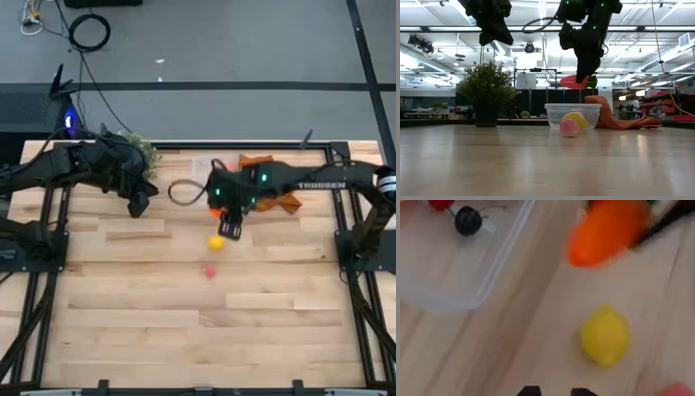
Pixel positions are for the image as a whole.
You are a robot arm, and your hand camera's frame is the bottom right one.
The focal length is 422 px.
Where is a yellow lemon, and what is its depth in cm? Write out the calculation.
Pixel: (604, 336)
Endpoints: (588, 359), (622, 314)
Apparent span = √((622 - 588)² + (359 - 314)²) = 56 px
Actual span ≈ 4.8 cm
Depth = focal length · actual span / apparent span = 422 · 4.8 / 56 = 36.2 cm
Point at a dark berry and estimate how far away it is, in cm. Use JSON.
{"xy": [469, 221], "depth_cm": 37.8}
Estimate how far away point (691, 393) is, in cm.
37.7
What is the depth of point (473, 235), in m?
0.40
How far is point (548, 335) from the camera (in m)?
0.38
